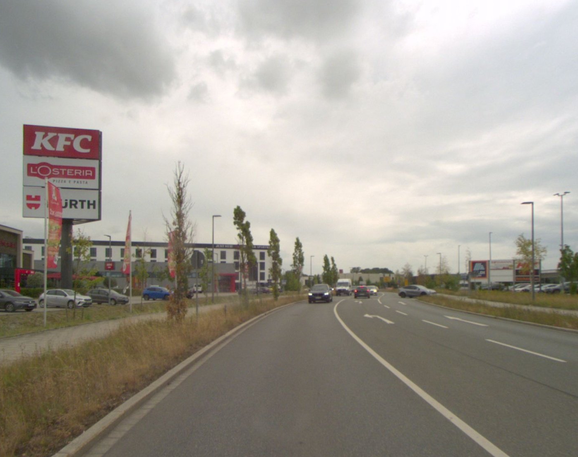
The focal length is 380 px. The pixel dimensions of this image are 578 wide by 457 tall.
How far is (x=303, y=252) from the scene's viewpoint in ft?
144

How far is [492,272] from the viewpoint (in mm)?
49271

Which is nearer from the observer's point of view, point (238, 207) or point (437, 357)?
point (437, 357)

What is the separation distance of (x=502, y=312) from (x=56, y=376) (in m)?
21.0

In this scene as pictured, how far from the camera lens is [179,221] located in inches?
455

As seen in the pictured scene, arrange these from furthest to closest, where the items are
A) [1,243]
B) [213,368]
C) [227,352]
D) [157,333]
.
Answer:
[1,243] > [157,333] > [227,352] > [213,368]

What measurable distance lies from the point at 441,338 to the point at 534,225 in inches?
792

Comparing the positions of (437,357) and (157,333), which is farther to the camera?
(157,333)

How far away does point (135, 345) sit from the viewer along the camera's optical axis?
30.2 feet

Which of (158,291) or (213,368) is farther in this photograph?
(158,291)

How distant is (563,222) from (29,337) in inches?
1824

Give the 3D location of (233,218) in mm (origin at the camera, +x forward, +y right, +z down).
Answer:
(22956, -3401, -528)

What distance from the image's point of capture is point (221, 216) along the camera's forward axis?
30.8 metres

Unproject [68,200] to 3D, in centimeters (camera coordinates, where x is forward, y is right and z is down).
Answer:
(4271, -2530, -306)

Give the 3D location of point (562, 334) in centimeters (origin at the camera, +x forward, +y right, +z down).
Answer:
(1305, 932, 366)

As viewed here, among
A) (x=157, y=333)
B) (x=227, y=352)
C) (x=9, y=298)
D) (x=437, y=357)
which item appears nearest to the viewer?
(x=437, y=357)

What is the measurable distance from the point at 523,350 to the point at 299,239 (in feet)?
115

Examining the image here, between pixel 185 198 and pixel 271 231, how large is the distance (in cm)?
2205

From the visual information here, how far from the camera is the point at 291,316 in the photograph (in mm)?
19732

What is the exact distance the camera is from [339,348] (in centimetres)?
955

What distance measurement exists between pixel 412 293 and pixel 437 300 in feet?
44.9

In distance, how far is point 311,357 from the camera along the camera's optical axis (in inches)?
332

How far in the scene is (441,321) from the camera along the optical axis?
677 inches
